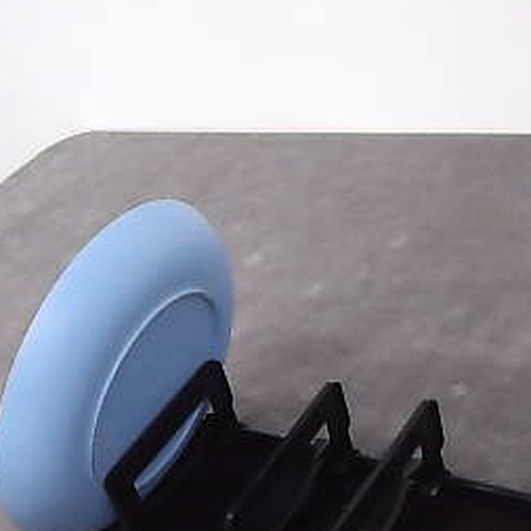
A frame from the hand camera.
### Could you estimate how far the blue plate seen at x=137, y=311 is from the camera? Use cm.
It's roughly 45.7 centimeters from the lens.

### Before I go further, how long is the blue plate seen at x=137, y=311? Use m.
Somewhere around 0.182 meters.

